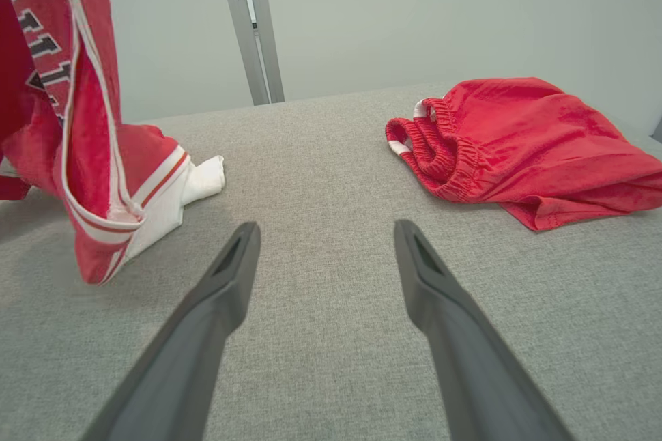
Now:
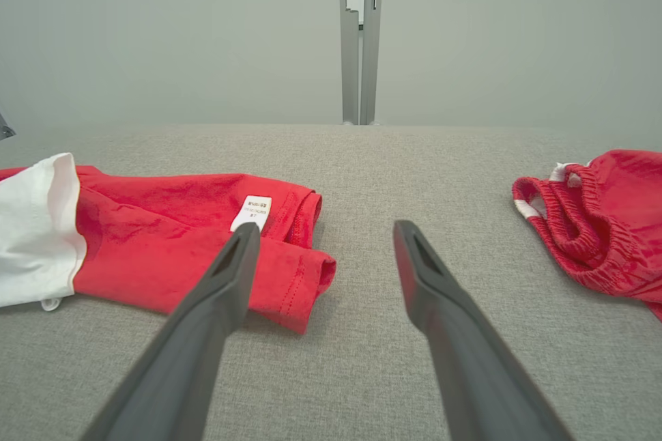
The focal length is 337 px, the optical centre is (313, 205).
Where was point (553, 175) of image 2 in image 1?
[415, 112]
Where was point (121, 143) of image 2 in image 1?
hidden
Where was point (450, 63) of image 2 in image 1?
[343, 38]
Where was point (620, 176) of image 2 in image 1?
[474, 104]
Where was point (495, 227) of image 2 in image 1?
[373, 168]
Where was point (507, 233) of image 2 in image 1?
[383, 170]
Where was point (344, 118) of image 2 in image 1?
[256, 106]
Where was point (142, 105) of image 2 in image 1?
hidden
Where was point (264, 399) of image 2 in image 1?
hidden
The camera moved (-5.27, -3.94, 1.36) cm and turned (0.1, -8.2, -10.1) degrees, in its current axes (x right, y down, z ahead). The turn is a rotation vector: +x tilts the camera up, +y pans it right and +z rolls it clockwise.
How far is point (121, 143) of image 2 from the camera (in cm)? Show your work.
In image 1: hidden, so can't triangulate
Depth by eye ≈ 47.6 cm
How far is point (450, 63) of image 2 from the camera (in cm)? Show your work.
In image 1: (343, 38)
Lens distortion: small
Corrected for the turn = (343, 38) rotated by (-0.1, 8.2, 10.1) degrees = (422, 46)
Disparity in x = 422 - 450 = -28 px
Pixels from centre = 422 - 313 = 109 px
Depth = (focal length · move right - pixels from centre · move ahead) / disparity = (337 · (-5.27) - 109 · 1.36) / (-28) = (-1775.99 - 148.24) / (-28) = -1924.23 / (-28) = 68.7 cm
